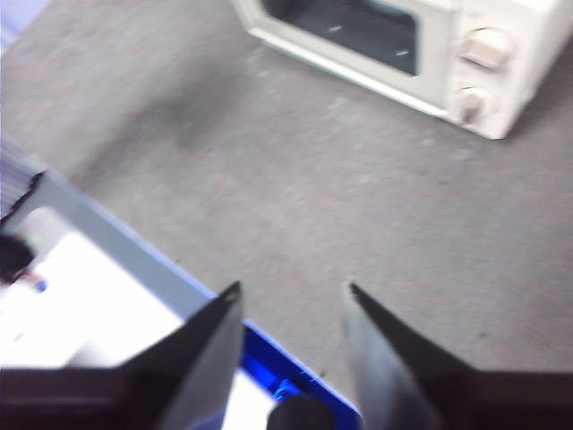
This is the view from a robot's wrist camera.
my fingertips and the oven seen at (402, 39): how far apart?
A: 14.1 centimeters
B: 34.6 centimeters
C: 9.0 centimeters
D: 22.1 centimeters
-> B: 34.6 centimeters
